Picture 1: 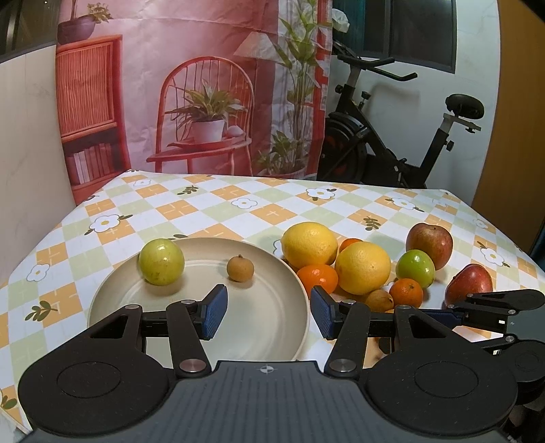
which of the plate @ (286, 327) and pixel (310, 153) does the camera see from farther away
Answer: Pixel (310, 153)
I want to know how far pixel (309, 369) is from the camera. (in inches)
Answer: 2.4 inches
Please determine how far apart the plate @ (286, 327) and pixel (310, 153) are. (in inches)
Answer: 50.0 inches
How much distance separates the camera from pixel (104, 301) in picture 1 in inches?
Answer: 7.9 inches
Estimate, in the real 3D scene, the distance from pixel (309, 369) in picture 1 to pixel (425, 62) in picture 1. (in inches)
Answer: 70.0 inches
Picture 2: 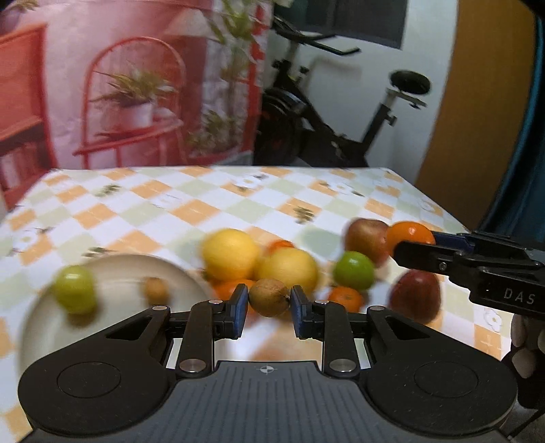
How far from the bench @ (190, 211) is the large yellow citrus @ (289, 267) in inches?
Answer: 7.9 inches
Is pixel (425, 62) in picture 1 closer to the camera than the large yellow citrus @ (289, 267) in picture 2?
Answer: No
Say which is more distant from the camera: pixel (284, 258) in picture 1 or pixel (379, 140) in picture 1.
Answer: Pixel (379, 140) in picture 1
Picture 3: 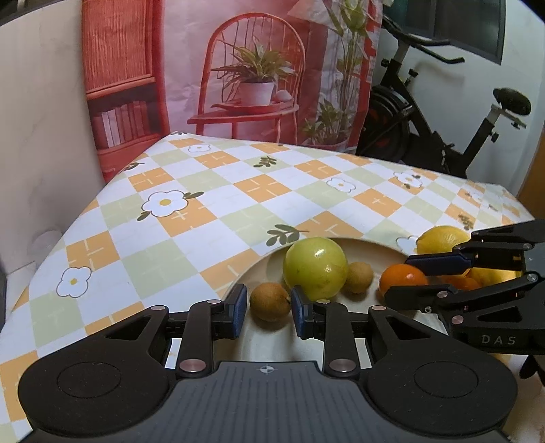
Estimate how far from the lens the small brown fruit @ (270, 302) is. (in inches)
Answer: 6.1 inches
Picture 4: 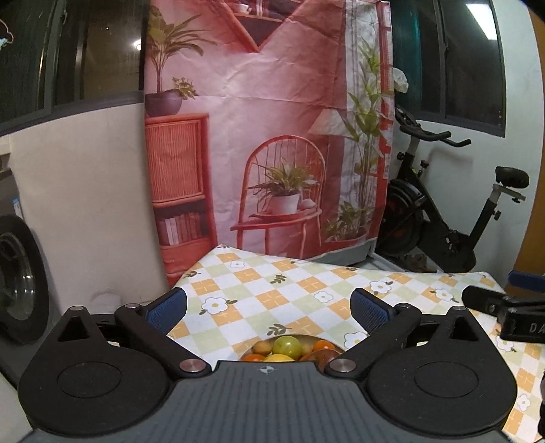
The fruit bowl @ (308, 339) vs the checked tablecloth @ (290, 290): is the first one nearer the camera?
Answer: Yes
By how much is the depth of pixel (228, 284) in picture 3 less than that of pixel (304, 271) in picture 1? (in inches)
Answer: 1.5 inches
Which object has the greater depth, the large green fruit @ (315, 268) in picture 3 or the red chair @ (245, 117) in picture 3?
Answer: The red chair
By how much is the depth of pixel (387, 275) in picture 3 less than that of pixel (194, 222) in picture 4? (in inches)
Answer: 28.2 inches
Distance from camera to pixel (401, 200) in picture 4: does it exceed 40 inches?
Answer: Yes
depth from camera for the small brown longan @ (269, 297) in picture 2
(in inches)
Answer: 5.9 inches
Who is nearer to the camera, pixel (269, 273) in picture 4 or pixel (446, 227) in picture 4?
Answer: Pixel (269, 273) in picture 4
